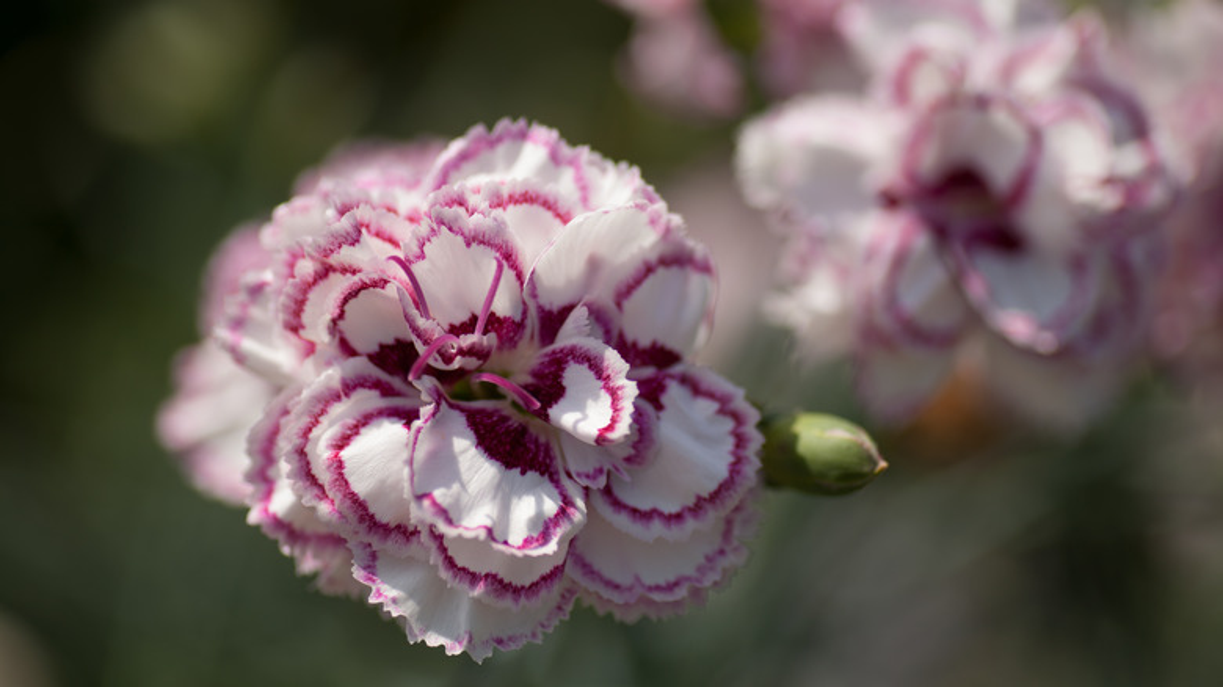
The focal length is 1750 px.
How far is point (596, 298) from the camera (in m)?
0.133
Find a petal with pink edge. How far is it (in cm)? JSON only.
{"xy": [538, 165], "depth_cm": 13.7}
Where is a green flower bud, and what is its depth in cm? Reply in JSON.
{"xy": [819, 454], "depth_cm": 13.8}
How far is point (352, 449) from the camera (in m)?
0.126
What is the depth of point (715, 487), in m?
0.130
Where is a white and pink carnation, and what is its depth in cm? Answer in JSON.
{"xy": [491, 389], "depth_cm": 13.5}
